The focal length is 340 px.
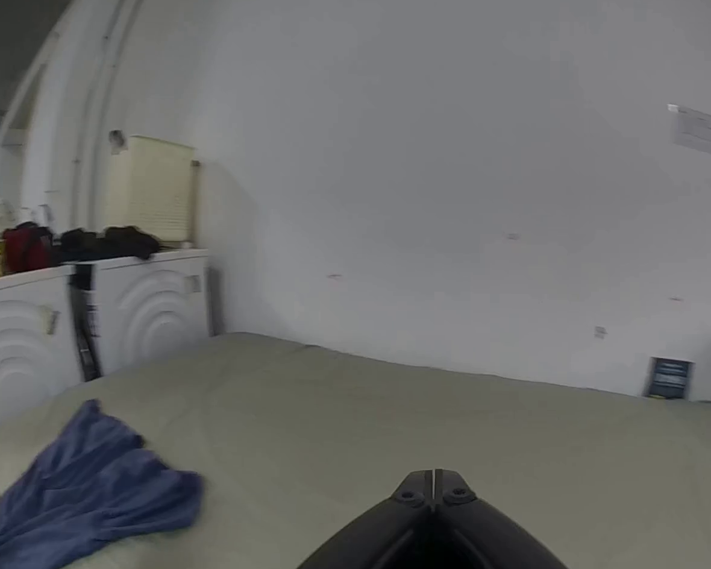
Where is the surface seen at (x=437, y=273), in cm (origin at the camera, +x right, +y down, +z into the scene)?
(28.5, -3.9, 117.2)

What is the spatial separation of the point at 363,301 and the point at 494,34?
1152 millimetres

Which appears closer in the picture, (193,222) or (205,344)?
(205,344)

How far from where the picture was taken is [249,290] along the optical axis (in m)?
1.554

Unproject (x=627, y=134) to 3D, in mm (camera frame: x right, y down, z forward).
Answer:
(878, -560, 846)

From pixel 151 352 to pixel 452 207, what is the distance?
1.250 m

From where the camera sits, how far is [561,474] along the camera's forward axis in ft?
1.603

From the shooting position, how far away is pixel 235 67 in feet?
5.014

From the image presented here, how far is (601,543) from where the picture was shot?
0.998 feet

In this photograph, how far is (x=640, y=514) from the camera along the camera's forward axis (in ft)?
1.093

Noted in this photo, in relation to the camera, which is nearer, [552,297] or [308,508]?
[308,508]

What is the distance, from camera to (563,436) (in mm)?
620

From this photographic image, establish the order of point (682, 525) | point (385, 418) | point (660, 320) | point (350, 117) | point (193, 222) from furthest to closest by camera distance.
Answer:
point (193, 222) → point (350, 117) → point (660, 320) → point (385, 418) → point (682, 525)

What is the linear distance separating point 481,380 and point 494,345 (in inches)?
6.75

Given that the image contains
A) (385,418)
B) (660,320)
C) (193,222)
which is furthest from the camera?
(193,222)

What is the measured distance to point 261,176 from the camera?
147.6cm

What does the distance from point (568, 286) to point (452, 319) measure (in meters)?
0.423

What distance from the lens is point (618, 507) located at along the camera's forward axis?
1.201 ft

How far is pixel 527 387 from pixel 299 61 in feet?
5.304

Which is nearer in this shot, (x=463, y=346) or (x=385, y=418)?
(x=385, y=418)

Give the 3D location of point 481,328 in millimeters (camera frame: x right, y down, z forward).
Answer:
(433, 147, 1115)

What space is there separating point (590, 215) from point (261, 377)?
3.813 feet

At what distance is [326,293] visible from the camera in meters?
1.373
